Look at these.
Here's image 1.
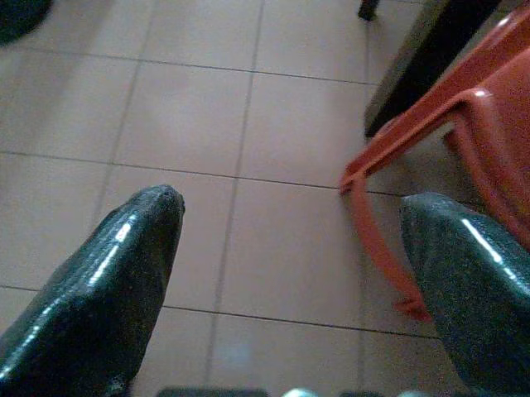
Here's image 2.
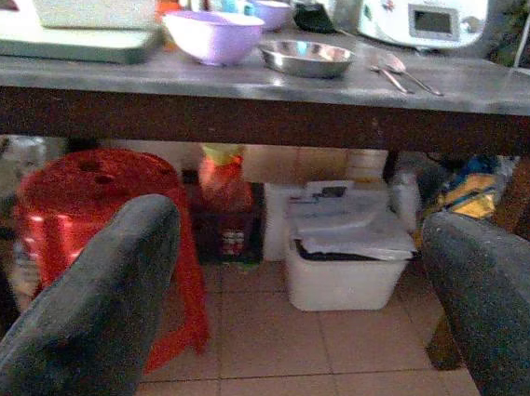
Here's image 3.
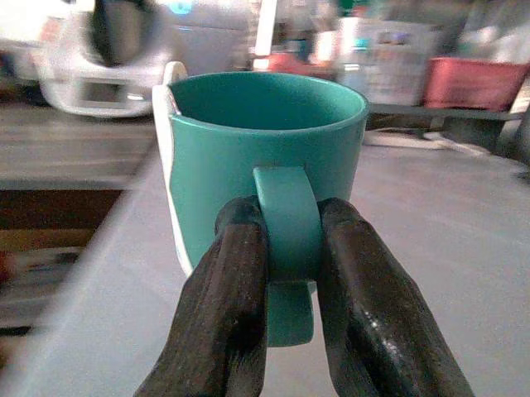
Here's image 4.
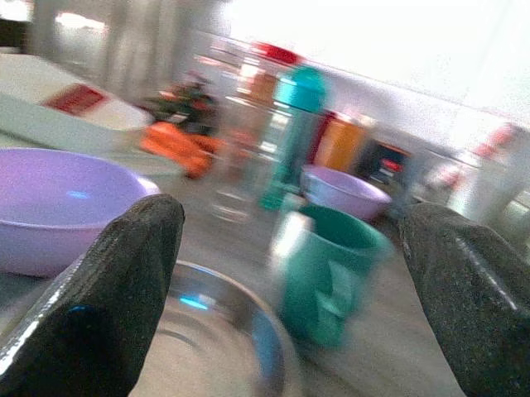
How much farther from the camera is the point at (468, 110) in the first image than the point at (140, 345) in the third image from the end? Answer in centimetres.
25.9
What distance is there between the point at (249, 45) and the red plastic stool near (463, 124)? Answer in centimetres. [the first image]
72.0
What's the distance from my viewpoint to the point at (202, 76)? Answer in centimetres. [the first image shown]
88.8
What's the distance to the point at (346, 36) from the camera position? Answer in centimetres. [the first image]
94.1
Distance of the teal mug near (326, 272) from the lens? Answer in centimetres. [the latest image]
23.2
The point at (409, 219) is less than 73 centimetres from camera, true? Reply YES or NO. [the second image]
NO.
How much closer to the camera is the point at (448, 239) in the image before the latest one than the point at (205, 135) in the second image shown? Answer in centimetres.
19.6
